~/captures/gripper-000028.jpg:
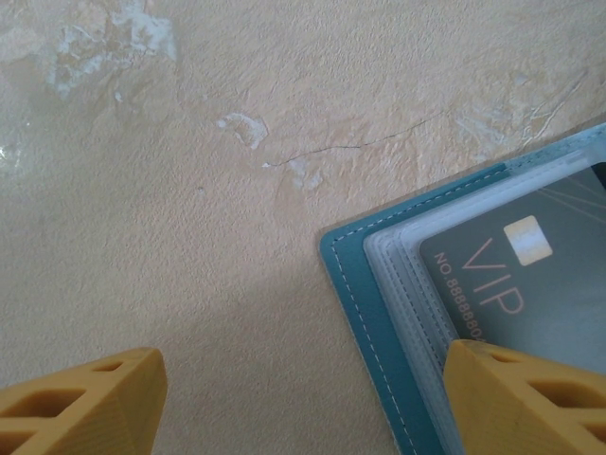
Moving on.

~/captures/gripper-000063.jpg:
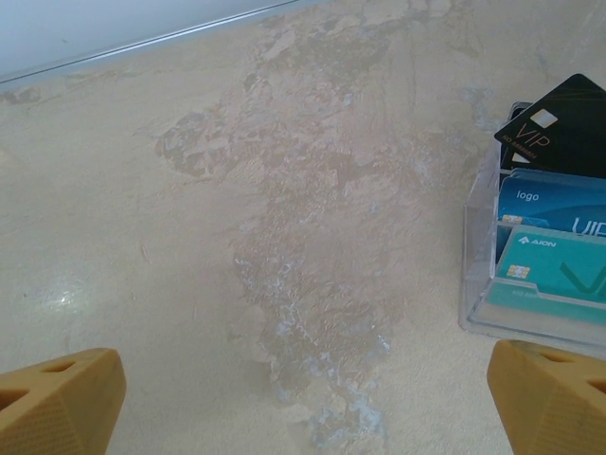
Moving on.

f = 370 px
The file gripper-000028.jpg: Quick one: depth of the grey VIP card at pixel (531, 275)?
9.1 cm.
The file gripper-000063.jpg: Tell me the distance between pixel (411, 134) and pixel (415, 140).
0.8 cm.
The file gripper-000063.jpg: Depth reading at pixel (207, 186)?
30.2 cm.
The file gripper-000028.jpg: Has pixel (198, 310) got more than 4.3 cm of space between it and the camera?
Yes.
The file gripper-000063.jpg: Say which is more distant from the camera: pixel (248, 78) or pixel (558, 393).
Pixel (248, 78).
